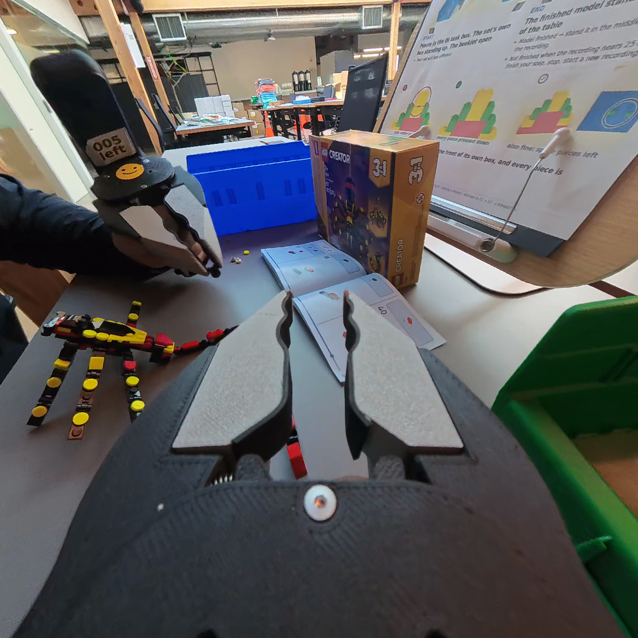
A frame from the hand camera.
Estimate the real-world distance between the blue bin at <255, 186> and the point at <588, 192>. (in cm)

39.7 centimeters

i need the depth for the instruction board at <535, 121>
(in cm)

21.9 centimeters

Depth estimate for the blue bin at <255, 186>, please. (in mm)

429 millimeters

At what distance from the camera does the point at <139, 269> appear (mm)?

380 millimeters

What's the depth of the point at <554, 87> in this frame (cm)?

20.9 centimeters

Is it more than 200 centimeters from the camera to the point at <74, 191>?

Yep

